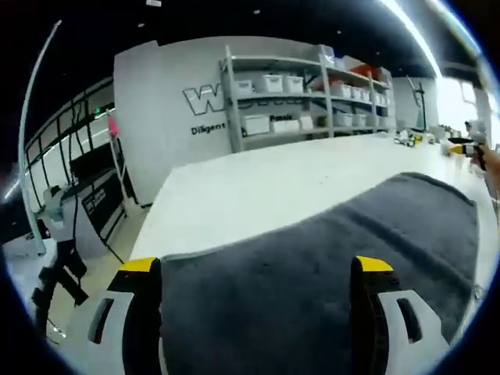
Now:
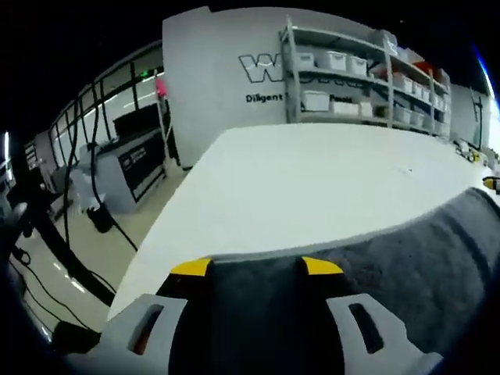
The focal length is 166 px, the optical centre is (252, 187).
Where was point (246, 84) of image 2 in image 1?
[190, 117]
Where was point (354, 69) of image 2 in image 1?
[291, 88]
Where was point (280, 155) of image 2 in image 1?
[215, 187]
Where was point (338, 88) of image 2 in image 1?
[278, 108]
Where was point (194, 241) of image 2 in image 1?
[163, 251]
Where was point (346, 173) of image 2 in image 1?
[262, 193]
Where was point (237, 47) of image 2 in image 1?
[181, 80]
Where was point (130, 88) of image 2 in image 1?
[85, 126]
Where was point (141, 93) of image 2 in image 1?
[95, 130]
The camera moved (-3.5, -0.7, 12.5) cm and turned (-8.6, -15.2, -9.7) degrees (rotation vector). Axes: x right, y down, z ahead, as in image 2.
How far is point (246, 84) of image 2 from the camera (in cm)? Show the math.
Match in image 1: (190, 117)
Lens distortion: too large to triangulate
Estimated depth ≈ 201.1 cm
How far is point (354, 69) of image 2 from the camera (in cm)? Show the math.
Match in image 1: (291, 88)
Lens distortion: too large to triangulate
Estimated depth ≈ 134.1 cm
